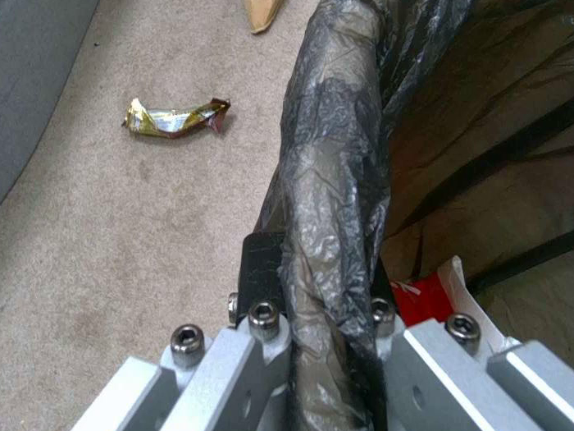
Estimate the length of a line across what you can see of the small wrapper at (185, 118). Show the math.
Actual span: about 16.6 cm
Opposite edges: (125, 118), (223, 118)
Span in the image = 223 - 125 = 98 px
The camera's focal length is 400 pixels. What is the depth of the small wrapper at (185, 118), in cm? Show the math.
Distance = focal length * actual span / span in the image = 400 * 16.6 / 98 = 67.8 cm
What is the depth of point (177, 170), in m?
0.647
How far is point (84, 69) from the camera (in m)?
0.812
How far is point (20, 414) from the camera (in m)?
0.496
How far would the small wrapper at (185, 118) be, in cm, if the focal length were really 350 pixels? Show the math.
Distance = focal length * actual span / span in the image = 350 * 16.6 / 98 = 59.3 cm
